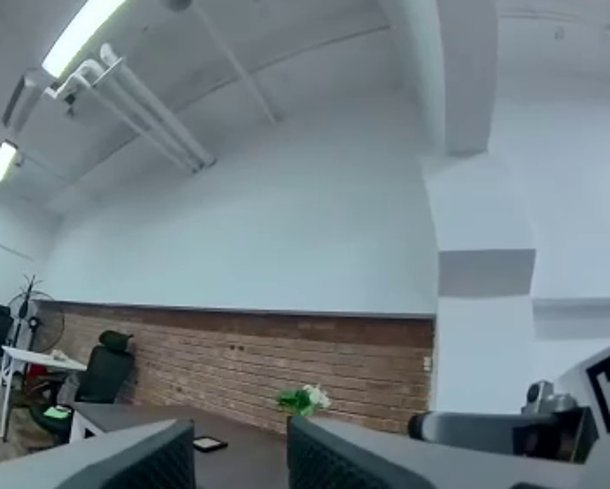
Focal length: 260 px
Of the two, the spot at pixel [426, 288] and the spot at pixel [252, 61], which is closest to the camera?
The spot at pixel [426, 288]
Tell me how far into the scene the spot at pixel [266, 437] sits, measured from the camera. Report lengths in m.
1.06 meters
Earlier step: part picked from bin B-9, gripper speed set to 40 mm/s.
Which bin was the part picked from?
Bin B-9
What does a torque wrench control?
How tightly a bolt or nut is turned
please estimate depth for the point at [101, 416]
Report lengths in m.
0.73 meters
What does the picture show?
A gripper's two dark ridged fingers reach toward a dark table in a room with a brick and white wall, with office furniture to the left.
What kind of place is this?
It is an indoor workspace with white upper walls, a brick lower wall and exposed ceiling pipes.
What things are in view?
There are gripper fingers, a dark table, a small dark flat object, white flowers with green leaves, a dark office chair, a white desk, a fan, pipes and ceiling lights.
